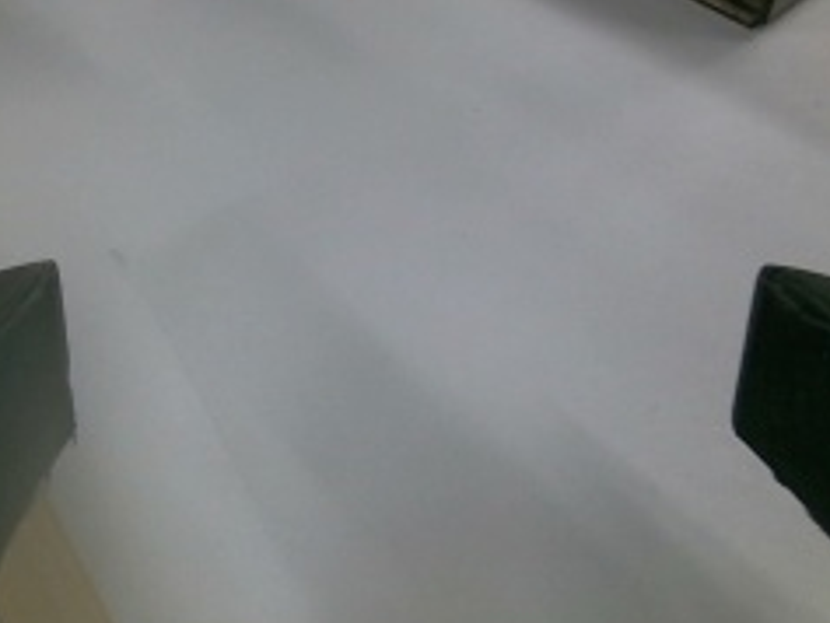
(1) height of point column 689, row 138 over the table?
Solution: It's 0 millimeters up.
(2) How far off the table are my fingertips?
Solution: The drop is 40 millimeters.
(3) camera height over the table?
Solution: It's 138 millimeters up.
